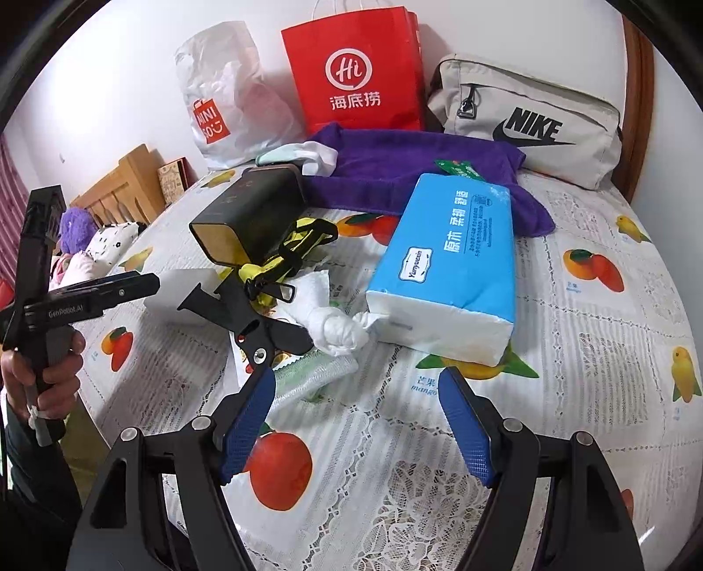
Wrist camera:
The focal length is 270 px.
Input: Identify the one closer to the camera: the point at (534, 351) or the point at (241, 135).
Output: The point at (534, 351)
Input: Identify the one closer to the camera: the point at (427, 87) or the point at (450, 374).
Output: The point at (450, 374)
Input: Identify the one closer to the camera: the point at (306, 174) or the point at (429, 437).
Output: The point at (429, 437)
